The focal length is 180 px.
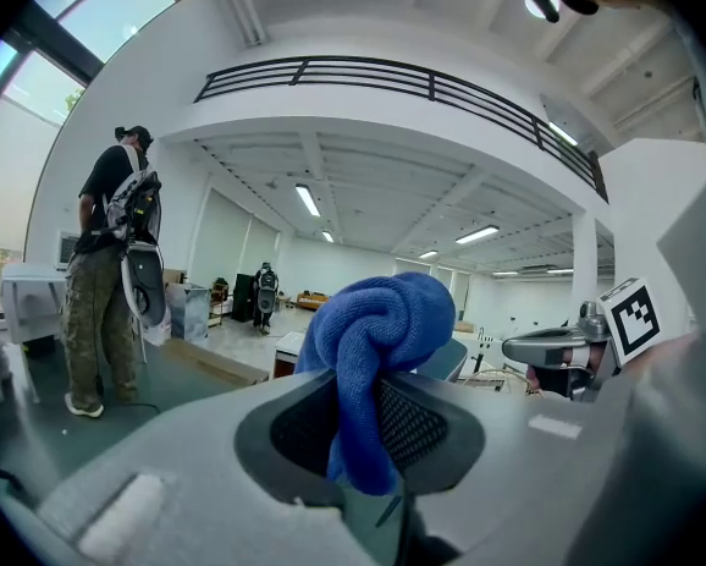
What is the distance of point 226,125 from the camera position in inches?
49.96

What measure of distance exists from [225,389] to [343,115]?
2427mm

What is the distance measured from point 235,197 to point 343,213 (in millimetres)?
2385

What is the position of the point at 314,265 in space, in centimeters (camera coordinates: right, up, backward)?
(-123.4, 55.0, -582.3)

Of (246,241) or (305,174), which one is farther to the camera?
(246,241)

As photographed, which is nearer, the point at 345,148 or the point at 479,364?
the point at 479,364

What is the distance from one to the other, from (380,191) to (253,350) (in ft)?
10.57

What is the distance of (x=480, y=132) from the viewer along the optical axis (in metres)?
1.20

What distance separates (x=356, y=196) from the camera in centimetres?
315.4

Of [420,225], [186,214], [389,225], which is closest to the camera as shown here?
[186,214]

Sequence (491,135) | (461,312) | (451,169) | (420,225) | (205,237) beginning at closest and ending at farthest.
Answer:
1. (491,135)
2. (451,169)
3. (205,237)
4. (420,225)
5. (461,312)

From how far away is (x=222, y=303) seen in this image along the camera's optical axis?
3.42m

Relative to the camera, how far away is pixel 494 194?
205.8 centimetres

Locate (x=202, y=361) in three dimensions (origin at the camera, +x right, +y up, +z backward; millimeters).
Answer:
(-1621, -853, -1574)

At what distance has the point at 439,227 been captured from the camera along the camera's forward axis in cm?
375.1

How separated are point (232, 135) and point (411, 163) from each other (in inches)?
90.53

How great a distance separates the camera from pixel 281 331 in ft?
12.12

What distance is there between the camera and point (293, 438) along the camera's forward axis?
0.07 m

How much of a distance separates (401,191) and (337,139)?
1278mm

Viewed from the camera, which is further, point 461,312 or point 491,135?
point 461,312

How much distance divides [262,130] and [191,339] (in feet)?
9.33

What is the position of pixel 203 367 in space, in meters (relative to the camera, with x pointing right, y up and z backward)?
(-1.491, -0.852, -1.451)

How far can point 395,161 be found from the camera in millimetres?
1999
